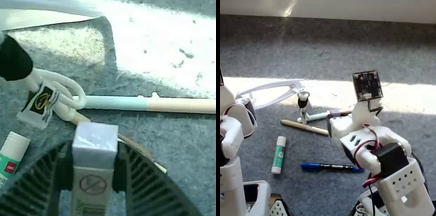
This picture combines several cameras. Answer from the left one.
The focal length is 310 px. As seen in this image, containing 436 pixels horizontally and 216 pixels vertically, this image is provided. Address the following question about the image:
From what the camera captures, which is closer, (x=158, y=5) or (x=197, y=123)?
(x=197, y=123)

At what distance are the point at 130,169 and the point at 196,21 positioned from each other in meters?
0.221

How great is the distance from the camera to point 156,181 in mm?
104

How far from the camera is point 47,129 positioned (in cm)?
28.5

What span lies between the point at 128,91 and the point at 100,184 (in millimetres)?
164

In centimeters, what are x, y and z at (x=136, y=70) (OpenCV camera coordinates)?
(2.7, -3.4, 28.5)

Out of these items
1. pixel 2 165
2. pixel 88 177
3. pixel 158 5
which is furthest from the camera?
pixel 158 5

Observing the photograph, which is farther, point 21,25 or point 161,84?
point 21,25

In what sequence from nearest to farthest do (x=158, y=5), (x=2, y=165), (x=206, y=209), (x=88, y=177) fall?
(x=88, y=177) < (x=206, y=209) < (x=2, y=165) < (x=158, y=5)

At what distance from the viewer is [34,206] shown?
91mm

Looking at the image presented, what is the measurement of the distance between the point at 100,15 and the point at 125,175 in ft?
0.763

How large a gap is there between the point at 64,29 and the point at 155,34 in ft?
0.307

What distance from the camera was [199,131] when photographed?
257mm

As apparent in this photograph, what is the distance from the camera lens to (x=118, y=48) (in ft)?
0.972

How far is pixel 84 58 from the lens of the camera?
0.984 feet

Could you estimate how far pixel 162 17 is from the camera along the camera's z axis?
11.75 inches

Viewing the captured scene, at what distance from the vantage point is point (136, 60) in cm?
28.9

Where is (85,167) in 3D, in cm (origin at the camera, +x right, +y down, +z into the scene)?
(-0.8, 2.3, 12.1)

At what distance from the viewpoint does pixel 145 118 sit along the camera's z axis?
0.886ft

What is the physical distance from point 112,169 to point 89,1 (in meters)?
0.237

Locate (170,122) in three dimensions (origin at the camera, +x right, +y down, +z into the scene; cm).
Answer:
(5.3, 1.2, 26.4)

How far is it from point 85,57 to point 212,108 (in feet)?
0.419
